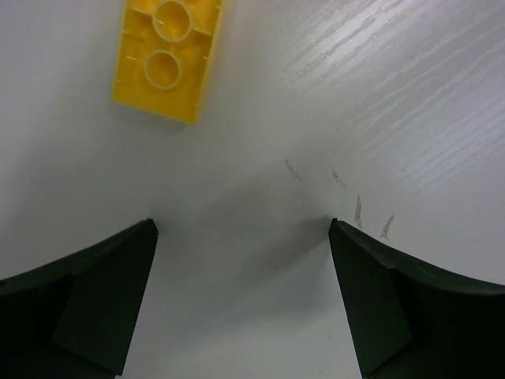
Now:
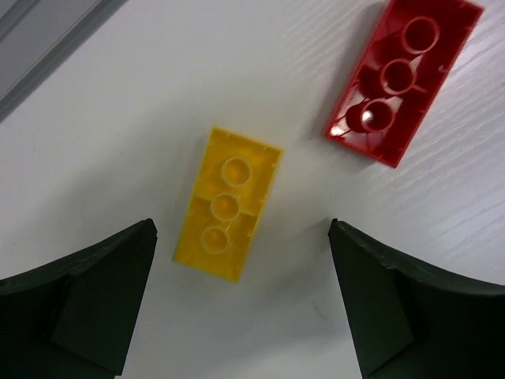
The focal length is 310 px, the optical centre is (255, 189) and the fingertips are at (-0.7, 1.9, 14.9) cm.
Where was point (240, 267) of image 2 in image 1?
[196, 103]
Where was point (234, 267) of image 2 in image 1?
[189, 104]
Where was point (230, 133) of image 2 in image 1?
out of view
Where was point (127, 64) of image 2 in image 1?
out of view
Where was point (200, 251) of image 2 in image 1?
[144, 86]
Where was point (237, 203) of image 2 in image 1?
[187, 15]
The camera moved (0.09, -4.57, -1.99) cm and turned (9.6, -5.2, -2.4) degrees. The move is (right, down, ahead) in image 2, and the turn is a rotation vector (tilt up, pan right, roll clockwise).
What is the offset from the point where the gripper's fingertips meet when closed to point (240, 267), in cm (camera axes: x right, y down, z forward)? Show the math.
Same point in image 1: (196, 103)
Lens distortion: small
Without the rotation = (196, 103) rotated by (-9.6, 5.2, 2.4) degrees = (229, 156)
Disparity in y = 156 - 267 = -111 px
Pixels from centre = 156 - 189 = -33 px
Depth = (focal length × move down - pixels from centre × move ahead) / disparity = (310 × (-4.57) - (-33) × (-1.99)) / (-111) = (-1416.7 - 65.67) / (-111) = -1482.37 / (-111) = 13.4 cm
Right of the camera = (x - centre x) × depth / focal length = (240 - 255) × 13.4 / 310 = -0.6 cm
Down from the camera = (y - centre y) × depth / focal length = (267 - 189) × 13.4 / 310 = 3.4 cm
From the fingertips = (right, down, depth) - fingertips = (-0.6, 3.4, 13.4) - (-0.7, 1.9, 14.9) = (0.1, 1.5, -1.5) cm
If I closed now, would that point be between the fingertips? yes
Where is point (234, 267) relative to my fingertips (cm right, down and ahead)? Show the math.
Same point in image 1: (189, 104)
Lens distortion: small
Without the rotation = (189, 104) rotated by (-9.6, 5.2, 2.4) degrees = (222, 157)
Disparity in y = 157 - 267 = -110 px
Pixels from centre = 157 - 189 = -32 px
Depth = (focal length × move down - pixels from centre × move ahead) / disparity = (310 × (-4.57) - (-32) × (-1.99)) / (-110) = (-1416.7 - 63.68) / (-110) = -1480.38 / (-110) = 13.5 cm
Right of the camera = (x - centre x) × depth / focal length = (234 - 255) × 13.5 / 310 = -0.9 cm
Down from the camera = (y - centre y) × depth / focal length = (267 - 189) × 13.5 / 310 = 3.4 cm
From the fingertips = (right, down, depth) - fingertips = (-0.9, 3.4, 13.5) - (-0.7, 1.9, 14.9) = (-0.2, 1.5, -1.4) cm
If I closed now, would that point be between the fingertips? yes
